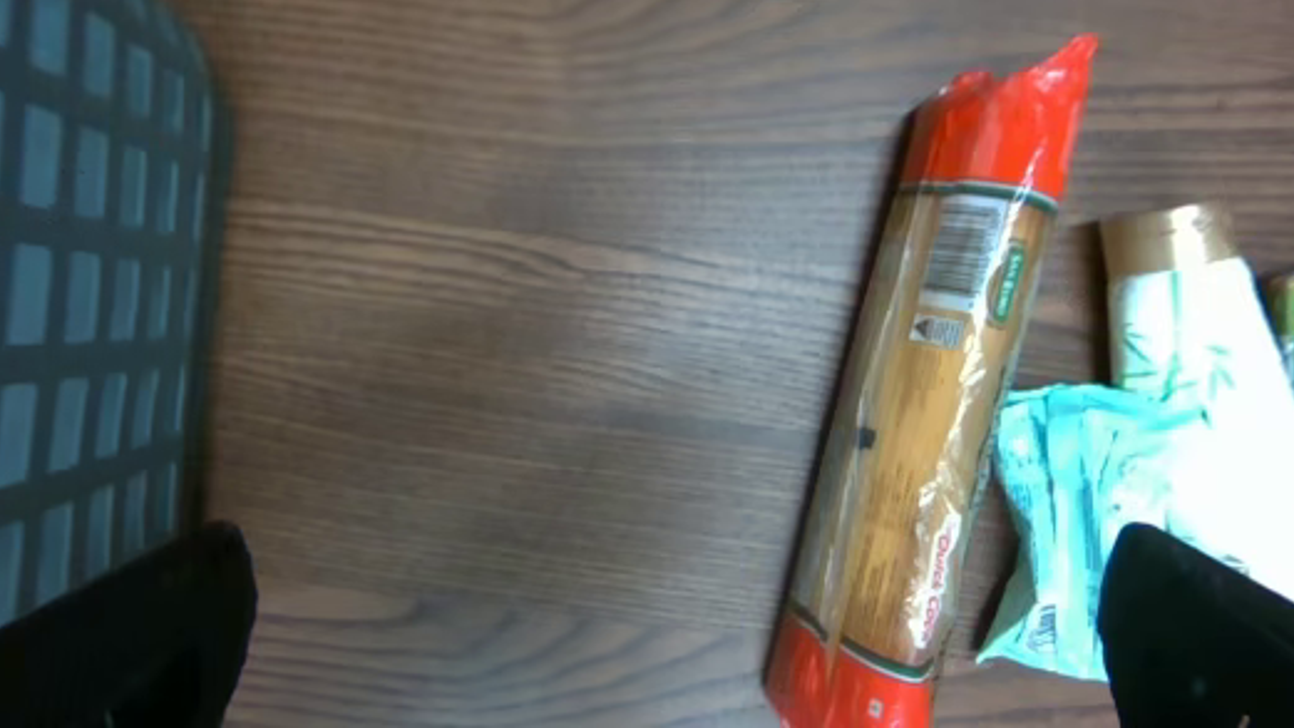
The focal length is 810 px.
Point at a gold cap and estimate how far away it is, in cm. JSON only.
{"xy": [1171, 239], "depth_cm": 33.0}
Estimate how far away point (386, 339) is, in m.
0.351
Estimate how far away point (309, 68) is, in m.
0.357
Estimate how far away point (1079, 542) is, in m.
0.323
